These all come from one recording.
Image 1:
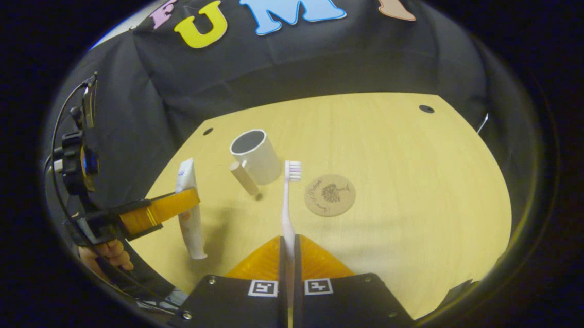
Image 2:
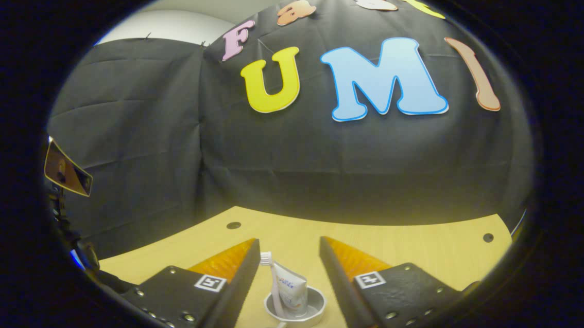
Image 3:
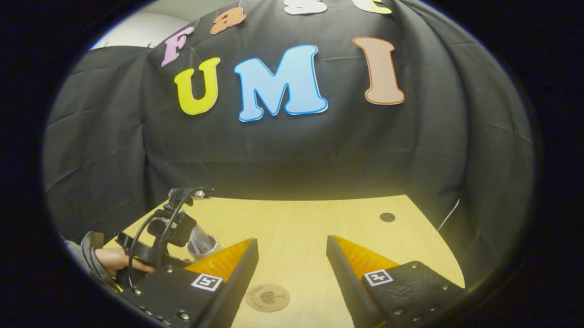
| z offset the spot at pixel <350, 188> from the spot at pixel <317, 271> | 27.8 cm. |
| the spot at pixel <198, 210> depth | 58.1 cm. |
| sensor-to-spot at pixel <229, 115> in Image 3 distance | 61.8 cm. |
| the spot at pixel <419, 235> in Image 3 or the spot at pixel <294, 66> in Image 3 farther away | The spot at pixel <294, 66> in Image 3. |
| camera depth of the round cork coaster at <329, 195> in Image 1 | 29.9 cm. |
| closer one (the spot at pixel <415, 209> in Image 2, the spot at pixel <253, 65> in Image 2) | The spot at pixel <415, 209> in Image 2. |
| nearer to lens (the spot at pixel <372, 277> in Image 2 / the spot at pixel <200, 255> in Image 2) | The spot at pixel <372, 277> in Image 2. |
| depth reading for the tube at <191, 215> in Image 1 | 20.8 cm. |
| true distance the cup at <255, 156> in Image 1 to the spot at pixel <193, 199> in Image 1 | 14.2 cm. |
